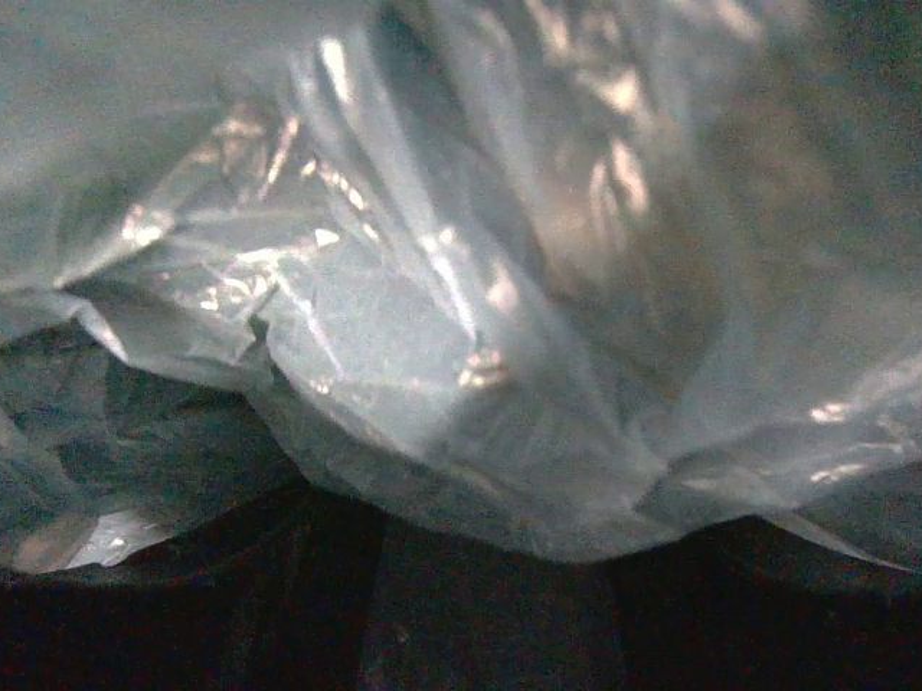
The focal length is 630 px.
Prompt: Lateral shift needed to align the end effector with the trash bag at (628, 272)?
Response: right 17 millimetres

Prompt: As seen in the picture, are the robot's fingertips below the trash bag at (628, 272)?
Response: yes

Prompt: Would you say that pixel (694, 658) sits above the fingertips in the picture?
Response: no

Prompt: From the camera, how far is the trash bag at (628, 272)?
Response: approx. 71 millimetres

